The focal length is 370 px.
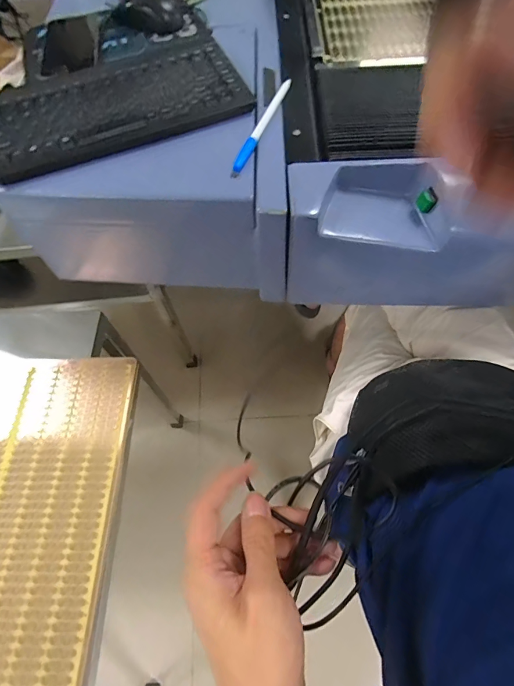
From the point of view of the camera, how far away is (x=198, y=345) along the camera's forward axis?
4.086ft

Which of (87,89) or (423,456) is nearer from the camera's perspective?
(423,456)

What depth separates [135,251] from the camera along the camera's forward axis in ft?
1.477

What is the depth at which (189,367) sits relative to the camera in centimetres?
123.5

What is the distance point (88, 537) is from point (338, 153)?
55.1cm

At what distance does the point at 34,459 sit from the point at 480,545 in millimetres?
550

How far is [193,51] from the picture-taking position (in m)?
0.446

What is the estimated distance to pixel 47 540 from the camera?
19.00 inches

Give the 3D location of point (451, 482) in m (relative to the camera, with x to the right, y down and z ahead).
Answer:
(0.175, 0.126, 0.337)

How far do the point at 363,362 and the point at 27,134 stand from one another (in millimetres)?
498

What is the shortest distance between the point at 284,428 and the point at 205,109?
3.406 ft

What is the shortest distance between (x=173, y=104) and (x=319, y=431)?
44.7 cm

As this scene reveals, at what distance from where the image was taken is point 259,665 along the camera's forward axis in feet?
0.656

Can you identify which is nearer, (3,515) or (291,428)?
(3,515)

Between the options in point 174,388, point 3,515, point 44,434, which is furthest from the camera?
point 174,388

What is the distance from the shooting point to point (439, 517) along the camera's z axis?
1.076 feet

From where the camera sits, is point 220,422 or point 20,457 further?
point 220,422

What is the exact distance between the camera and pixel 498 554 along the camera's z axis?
27.1 cm

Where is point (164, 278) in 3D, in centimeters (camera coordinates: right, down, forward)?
(-12.3, -8.5, 48.8)

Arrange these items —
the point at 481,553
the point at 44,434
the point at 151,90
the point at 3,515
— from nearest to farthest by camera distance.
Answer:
the point at 481,553 → the point at 151,90 → the point at 3,515 → the point at 44,434

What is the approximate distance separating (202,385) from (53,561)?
786mm

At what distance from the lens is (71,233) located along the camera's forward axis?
0.433 meters

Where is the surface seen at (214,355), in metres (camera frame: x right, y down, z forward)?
(-0.143, 0.042, 1.248)
